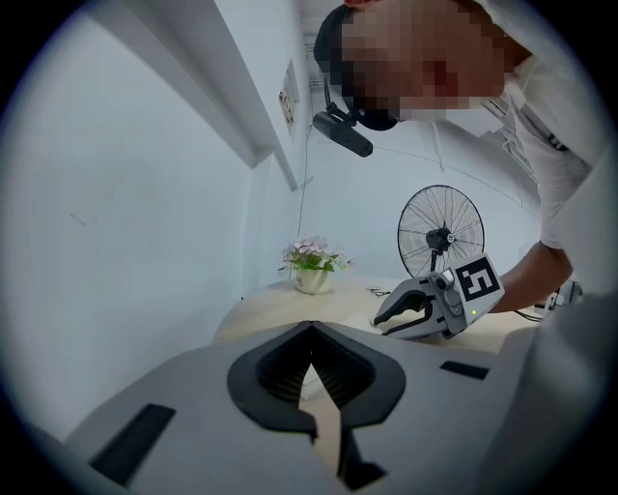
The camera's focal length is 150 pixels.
I'm trying to tell which is farther from the camera, the point at (216, 193) or the point at (300, 246). Format: JSON
Answer:
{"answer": "point at (216, 193)"}
Is the point at (253, 157) nearer than 420 mm to the camera or not? Format: JSON
Answer:
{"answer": false}
How far does the point at (398, 176) lie from the point of view of this shot? (in millimeters) Format: JSON
Answer:
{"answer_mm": 1429}
700 mm: is the point at (394, 169) farther than that from the camera? Format: JSON
Answer:
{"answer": true}
Estimate how far from the lens the point at (187, 221) is. (in millimeters) Format: JSON
Answer:
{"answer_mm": 400}
Estimate depth: the point at (233, 210). (in millimeters) Format: JSON
Answer:
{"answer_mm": 692}
